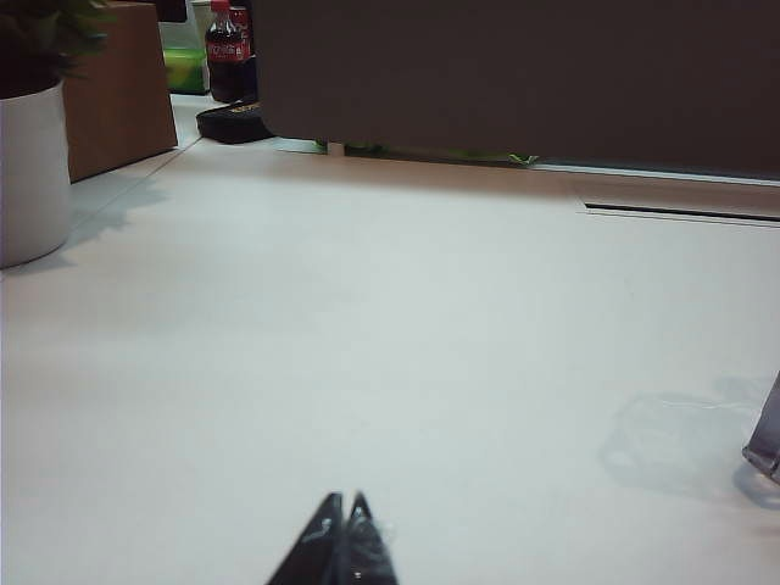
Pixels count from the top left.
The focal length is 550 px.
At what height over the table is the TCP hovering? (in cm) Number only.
15.1
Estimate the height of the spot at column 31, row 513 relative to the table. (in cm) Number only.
0.0
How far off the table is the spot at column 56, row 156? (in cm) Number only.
8.4
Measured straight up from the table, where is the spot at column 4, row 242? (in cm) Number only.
2.6
